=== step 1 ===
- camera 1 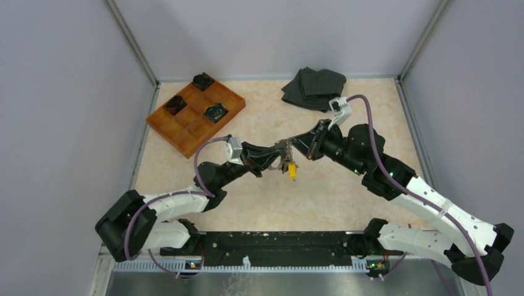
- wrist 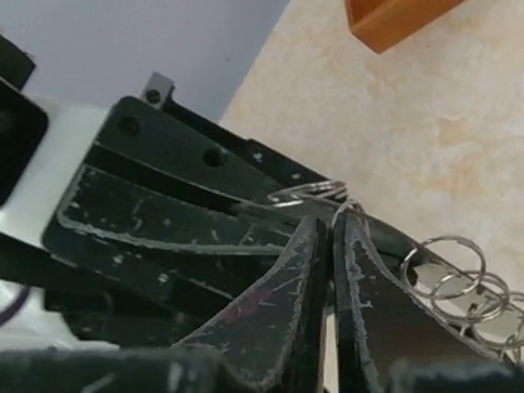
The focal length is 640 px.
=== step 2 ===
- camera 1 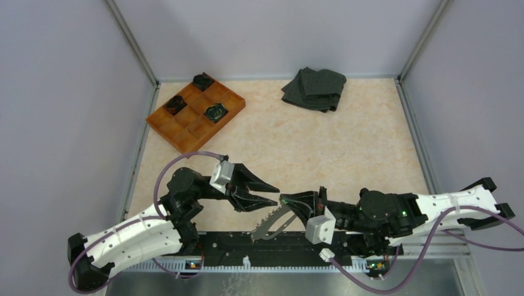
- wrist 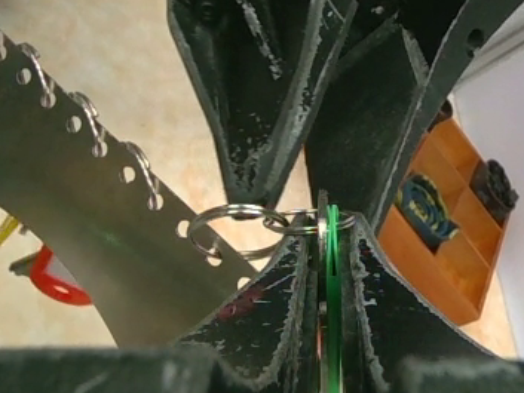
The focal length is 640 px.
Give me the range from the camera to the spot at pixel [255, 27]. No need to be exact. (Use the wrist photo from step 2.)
Approximately 172 mm

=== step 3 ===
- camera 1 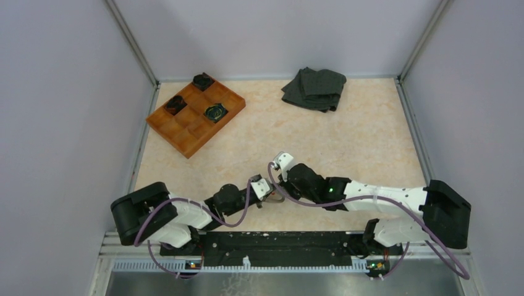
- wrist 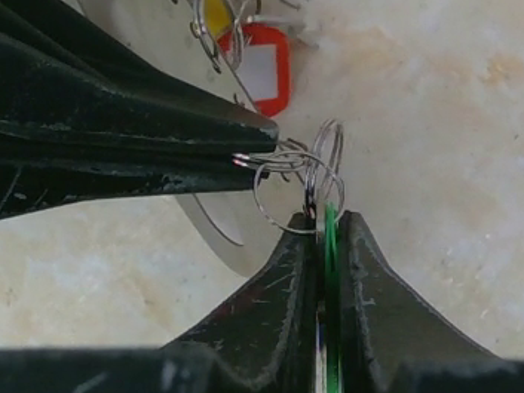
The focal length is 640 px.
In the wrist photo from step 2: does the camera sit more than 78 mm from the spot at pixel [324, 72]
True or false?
True

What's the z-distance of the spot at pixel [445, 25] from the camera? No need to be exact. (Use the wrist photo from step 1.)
Approximately 585 mm

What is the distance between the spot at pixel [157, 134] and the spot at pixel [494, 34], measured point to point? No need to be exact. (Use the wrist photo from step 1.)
Approximately 401 mm

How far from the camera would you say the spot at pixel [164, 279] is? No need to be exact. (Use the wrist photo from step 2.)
Approximately 158 mm

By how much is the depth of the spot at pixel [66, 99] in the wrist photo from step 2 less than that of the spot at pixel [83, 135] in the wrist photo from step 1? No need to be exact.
91 mm

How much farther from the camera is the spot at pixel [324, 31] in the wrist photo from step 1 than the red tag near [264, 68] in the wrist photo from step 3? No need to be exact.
504 mm

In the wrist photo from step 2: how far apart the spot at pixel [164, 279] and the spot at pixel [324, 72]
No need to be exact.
Approximately 63 mm

